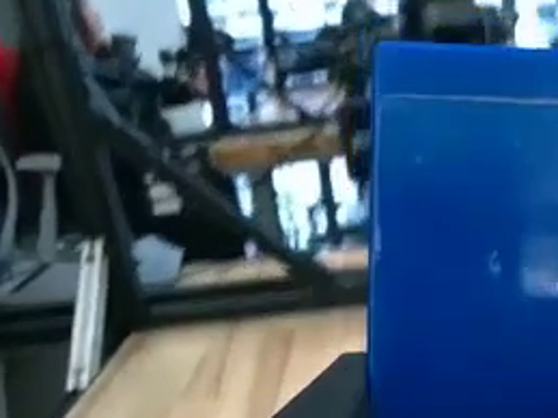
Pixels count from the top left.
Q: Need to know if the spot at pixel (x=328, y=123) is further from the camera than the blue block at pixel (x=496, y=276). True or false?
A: True
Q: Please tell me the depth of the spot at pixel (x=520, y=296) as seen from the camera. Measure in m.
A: 0.095m
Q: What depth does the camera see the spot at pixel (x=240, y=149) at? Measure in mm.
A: 1778mm
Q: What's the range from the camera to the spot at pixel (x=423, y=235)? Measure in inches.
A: 3.9in
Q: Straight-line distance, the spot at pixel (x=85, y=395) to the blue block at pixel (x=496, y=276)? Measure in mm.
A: 634mm
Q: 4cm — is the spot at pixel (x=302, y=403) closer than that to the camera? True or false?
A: False
